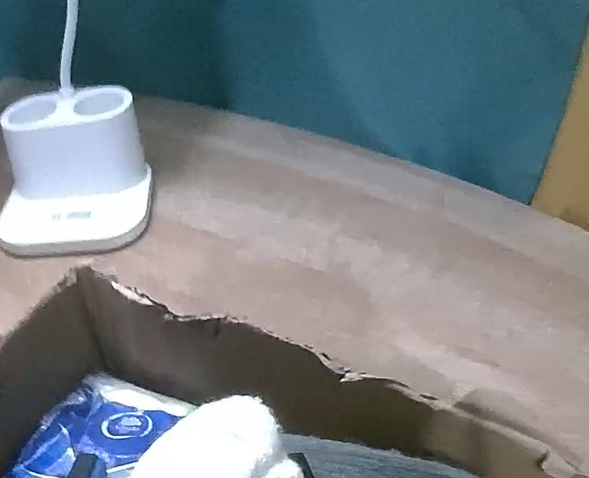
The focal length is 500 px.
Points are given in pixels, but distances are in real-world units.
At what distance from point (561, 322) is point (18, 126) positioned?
1.189 feet

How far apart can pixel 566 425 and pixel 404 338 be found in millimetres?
103

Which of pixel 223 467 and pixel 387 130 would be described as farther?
pixel 387 130

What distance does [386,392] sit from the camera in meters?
0.147

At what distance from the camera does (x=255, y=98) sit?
0.434m

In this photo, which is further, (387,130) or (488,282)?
(387,130)

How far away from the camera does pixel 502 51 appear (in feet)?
1.036

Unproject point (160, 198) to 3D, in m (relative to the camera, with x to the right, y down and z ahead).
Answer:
(-0.092, -0.030, 0.341)

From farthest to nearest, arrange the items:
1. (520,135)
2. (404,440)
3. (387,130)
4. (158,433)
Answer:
(387,130) → (520,135) → (158,433) → (404,440)

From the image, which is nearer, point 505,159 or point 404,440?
point 404,440

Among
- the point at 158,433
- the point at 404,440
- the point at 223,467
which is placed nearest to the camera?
the point at 223,467

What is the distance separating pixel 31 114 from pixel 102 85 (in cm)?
21.4

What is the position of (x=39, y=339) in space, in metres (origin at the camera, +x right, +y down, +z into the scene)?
(-0.094, 0.036, 0.164)

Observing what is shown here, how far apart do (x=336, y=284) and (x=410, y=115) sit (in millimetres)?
173

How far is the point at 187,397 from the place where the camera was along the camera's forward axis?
191mm

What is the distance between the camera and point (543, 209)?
377 mm

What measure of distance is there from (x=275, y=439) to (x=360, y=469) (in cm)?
5.4

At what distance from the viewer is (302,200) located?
35.1 cm

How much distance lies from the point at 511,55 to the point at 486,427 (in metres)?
0.277

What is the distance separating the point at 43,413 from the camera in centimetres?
17.1

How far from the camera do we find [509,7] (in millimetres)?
292

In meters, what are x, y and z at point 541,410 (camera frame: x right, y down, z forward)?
(0.134, 0.081, 0.227)

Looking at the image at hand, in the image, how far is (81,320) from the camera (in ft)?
0.600
